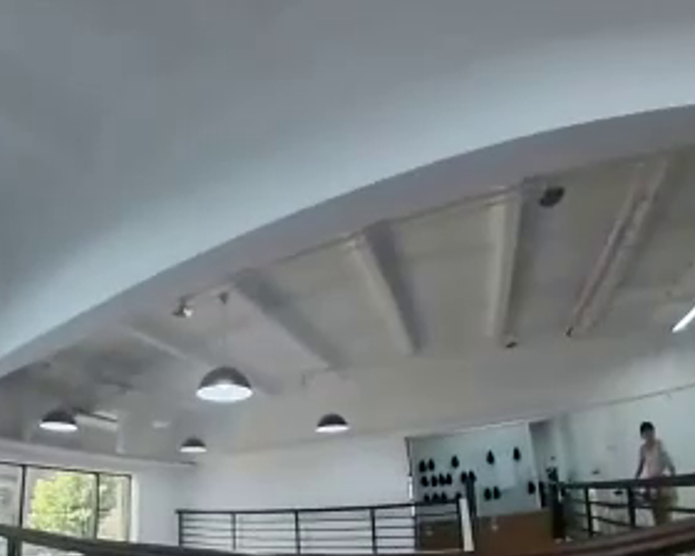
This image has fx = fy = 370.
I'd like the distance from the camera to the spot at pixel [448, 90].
1.55 m

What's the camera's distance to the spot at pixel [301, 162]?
1.62 m

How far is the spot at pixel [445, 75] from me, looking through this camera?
1.60 m

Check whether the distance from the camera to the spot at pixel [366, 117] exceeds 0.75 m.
Yep

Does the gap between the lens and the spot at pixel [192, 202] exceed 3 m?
Nope

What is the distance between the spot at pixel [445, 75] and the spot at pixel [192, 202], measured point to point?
1.25 m

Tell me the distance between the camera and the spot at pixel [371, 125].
1.59 m

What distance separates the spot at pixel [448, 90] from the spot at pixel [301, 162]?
0.65 m

